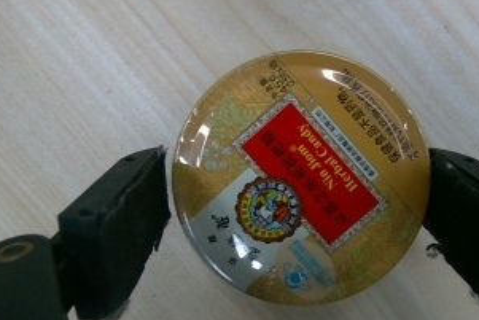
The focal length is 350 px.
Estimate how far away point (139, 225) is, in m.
0.08
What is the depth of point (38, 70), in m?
0.12
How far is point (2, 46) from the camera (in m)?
0.12
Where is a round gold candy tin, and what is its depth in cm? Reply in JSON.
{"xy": [303, 164], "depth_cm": 8.8}
